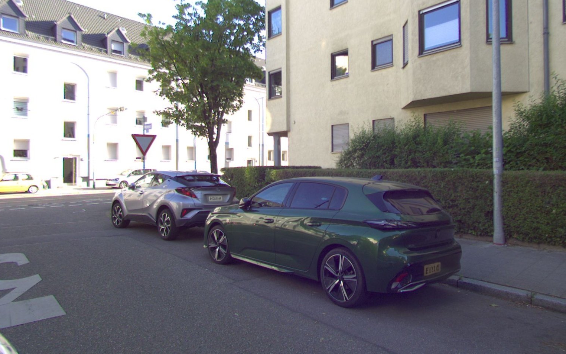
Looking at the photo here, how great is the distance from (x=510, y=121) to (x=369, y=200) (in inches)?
289

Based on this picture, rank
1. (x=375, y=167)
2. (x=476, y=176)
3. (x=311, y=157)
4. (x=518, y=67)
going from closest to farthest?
(x=476, y=176), (x=518, y=67), (x=375, y=167), (x=311, y=157)

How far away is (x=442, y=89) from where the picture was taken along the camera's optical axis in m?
9.67

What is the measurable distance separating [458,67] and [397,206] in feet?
22.7

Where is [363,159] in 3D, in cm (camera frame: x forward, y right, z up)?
(1149, 251, 54)

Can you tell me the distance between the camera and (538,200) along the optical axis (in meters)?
6.25

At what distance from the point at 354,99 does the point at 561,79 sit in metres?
6.23

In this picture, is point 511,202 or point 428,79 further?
point 428,79

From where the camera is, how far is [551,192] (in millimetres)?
6422

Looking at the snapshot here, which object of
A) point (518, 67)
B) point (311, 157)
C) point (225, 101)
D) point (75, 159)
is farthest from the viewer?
point (75, 159)

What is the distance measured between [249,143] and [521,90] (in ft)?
123

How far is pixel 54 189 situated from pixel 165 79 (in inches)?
701

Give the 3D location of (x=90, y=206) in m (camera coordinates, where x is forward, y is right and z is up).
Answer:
(16.17, -8.23, -1.23)

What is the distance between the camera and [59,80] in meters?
29.4

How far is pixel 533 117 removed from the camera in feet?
24.2

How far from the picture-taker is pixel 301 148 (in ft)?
50.7

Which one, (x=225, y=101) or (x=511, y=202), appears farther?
(x=225, y=101)

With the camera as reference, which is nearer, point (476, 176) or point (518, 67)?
point (476, 176)

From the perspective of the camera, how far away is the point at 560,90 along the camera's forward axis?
7061 millimetres

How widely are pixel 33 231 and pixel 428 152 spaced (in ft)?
33.4

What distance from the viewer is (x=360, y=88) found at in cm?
1296

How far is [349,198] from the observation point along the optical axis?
430cm

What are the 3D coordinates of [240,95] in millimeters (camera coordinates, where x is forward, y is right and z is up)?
(20512, -2357, 4426)
